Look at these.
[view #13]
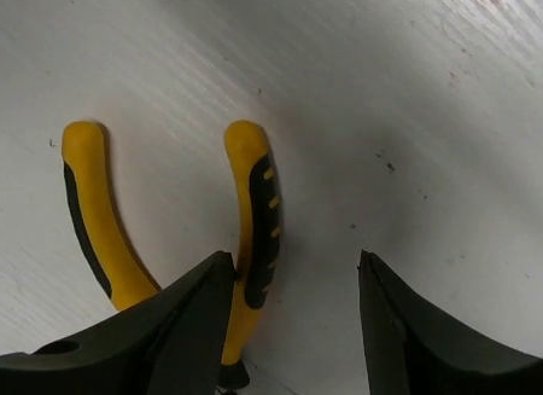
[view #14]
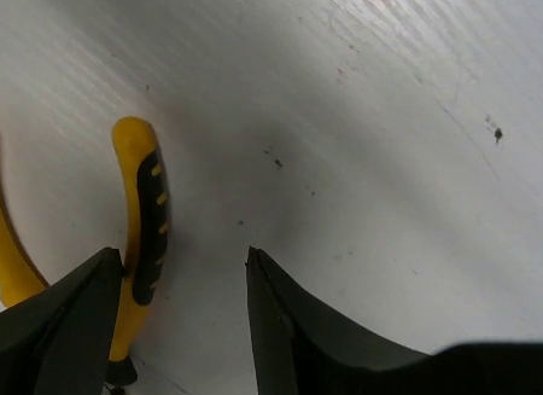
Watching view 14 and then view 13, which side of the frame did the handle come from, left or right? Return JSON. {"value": "left"}
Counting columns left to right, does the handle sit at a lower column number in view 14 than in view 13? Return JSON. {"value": "yes"}
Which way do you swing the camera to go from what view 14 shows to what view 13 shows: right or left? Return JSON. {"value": "left"}
